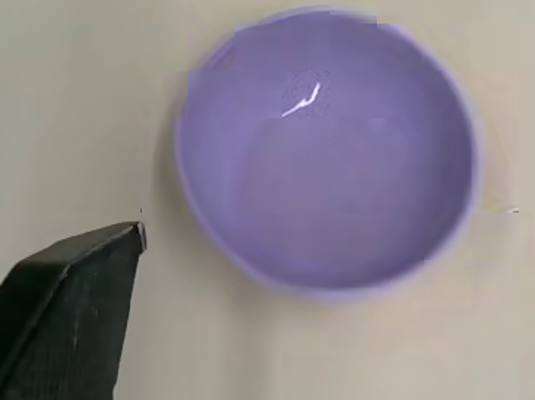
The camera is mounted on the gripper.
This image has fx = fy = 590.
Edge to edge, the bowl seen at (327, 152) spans 12.9 centimeters.
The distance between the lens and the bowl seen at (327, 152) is 27.8 centimeters.
